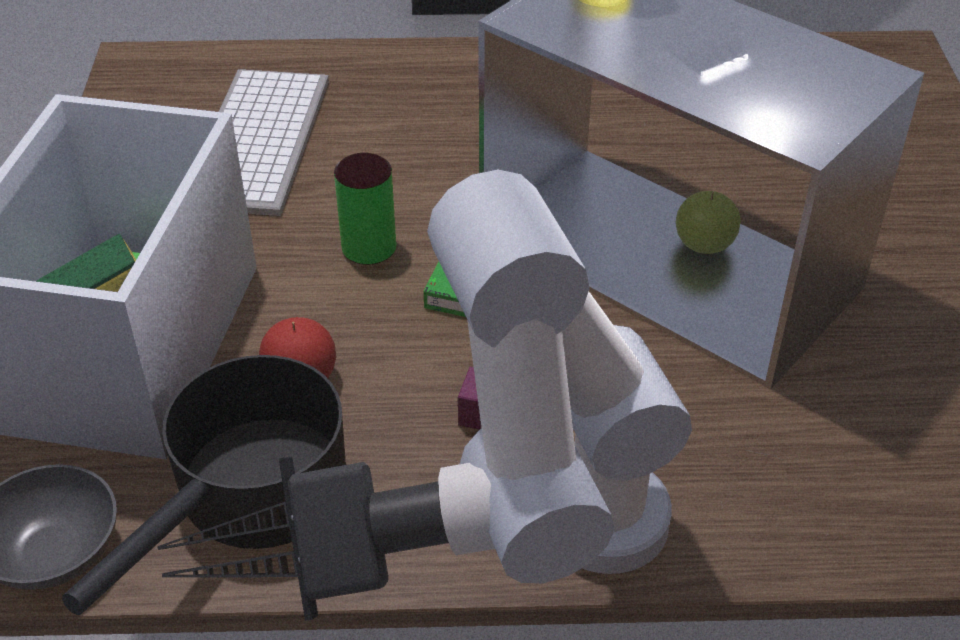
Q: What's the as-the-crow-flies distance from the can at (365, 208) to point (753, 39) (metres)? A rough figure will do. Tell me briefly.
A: I get 0.5 meters.
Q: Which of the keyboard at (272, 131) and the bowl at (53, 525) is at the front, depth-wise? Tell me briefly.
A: The bowl, I think.
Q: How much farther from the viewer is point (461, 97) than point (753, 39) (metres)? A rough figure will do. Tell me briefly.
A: The gap is 0.4 meters.
